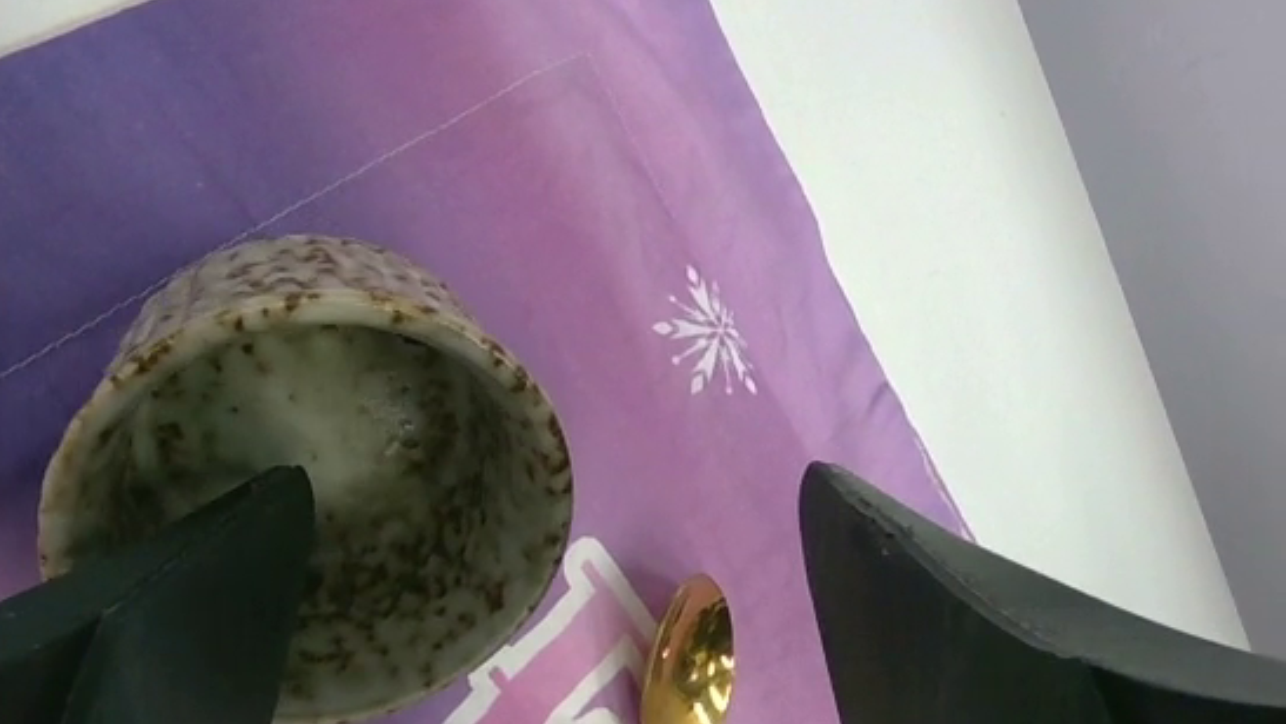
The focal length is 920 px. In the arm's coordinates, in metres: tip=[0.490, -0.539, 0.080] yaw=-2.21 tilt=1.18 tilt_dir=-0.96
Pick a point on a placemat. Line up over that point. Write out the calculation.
Placemat: at (490, 116)
Where the gripper would land: (427, 504)
Offset right in the image ≈ 0.010 m
Offset up in the image ≈ 0.085 m
Image right, in the arm's axes = (cos(yaw), sin(yaw)) = (cos(-2.21), sin(-2.21)) = (-0.597, -0.803)
Image up, in the arm's axes = (-sin(yaw), cos(yaw)) = (0.803, -0.597)
Move = offset right × image right + offset up × image up = 0.010 × (-0.597, -0.803) + 0.085 × (0.803, -0.597) = (0.062, -0.059) m
Target = tip + move = (0.490, -0.539) + (0.062, -0.059) = (0.552, -0.598) m
Distance to move = √(0.062² + (-0.059)²) = 0.086 m
Lined up already (within 0.02 m)? 0.086 ≥ 0.02, so no
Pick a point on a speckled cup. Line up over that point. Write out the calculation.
Speckled cup: at (311, 454)
Where the gripper would land: (427, 504)
Offset right in the image ≈ -0.031 m
Offset up in the image ≈ 0.007 m
Image right, in the arm's axes = (cos(yaw), sin(yaw)) = (cos(-2.21), sin(-2.21)) = (-0.597, -0.803)
Image up, in the arm's axes = (-sin(yaw), cos(yaw)) = (0.803, -0.597)
Move = offset right × image right + offset up × image up = -0.031 × (-0.597, -0.803) + 0.007 × (0.803, -0.597) = (0.024, 0.021) m
Target = tip + move = (0.490, -0.539) + (0.024, 0.021) = (0.514, -0.518) m
Distance to move = √(0.024² + 0.021²) = 0.032 m
Lined up already (within 0.02 m)? 0.032 ≥ 0.02, so no
